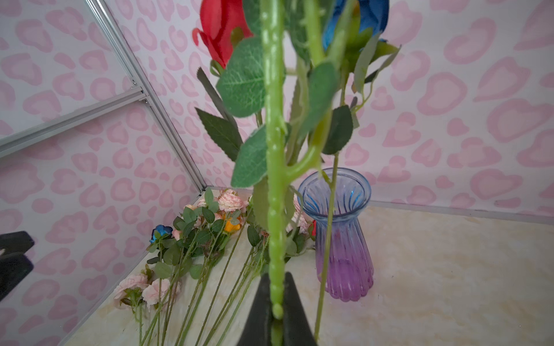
foreground pick, the spot at pixel x=137, y=136 vs the spot at pixel x=443, y=317:
The spot at pixel x=443, y=317
depth order the spot at pixel x=151, y=91 vs the spot at pixel x=504, y=261 - farther:
The spot at pixel x=151, y=91
depth reading for the spot at pixel x=422, y=156:
424 mm
the spot at pixel x=443, y=317 → the spot at pixel x=100, y=316 length:
733 mm
direct distance the spot at pixel x=54, y=250–the spot at pixel x=422, y=156:
920 mm
the spot at pixel x=54, y=250 depth value:
498 mm
